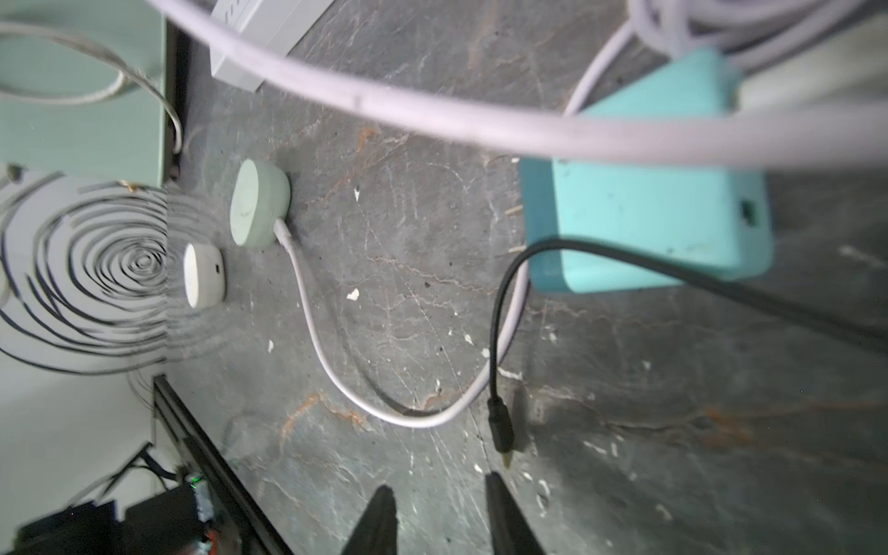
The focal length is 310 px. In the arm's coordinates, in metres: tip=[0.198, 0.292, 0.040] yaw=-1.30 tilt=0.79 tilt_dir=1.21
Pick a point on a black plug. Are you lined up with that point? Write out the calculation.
Black plug: at (500, 428)
Going straight down, the gripper lands at: (491, 418)
Error right in the image ~ 0.003 m
Error up in the image ~ -0.003 m
Image right, in the arm's axes = (cos(yaw), sin(yaw)) = (cos(-1.30), sin(-1.30)) = (0.267, -0.964)
Image up, in the arm's axes = (-sin(yaw), cos(yaw)) = (0.964, 0.267)
Move = error right * image right + error up * image up = 0.003 * (0.267, -0.964) + (-0.003) * (0.964, 0.267) = (-0.002, -0.004) m
Goal = tip + move = (0.198, 0.292) + (-0.002, -0.004) = (0.196, 0.288) m
Length of the move = sqrt((-0.002)**2 + (-0.004)**2) = 0.004 m
Lined up (within 0.02 m)? 0.004 < 0.02, so yes
